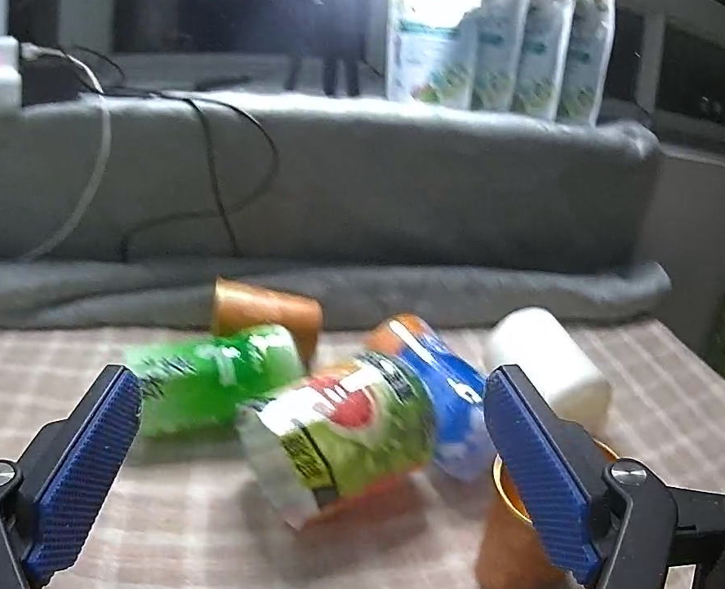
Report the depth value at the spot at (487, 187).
Somewhere near 480 mm.
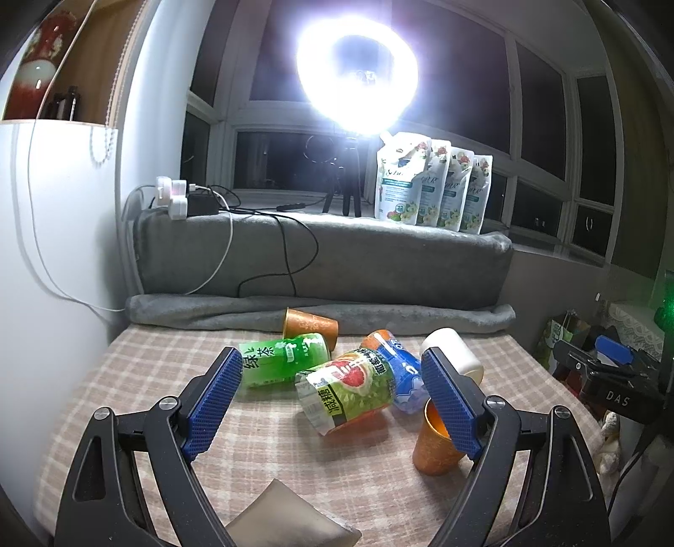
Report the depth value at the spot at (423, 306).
Somewhere near 484 mm.
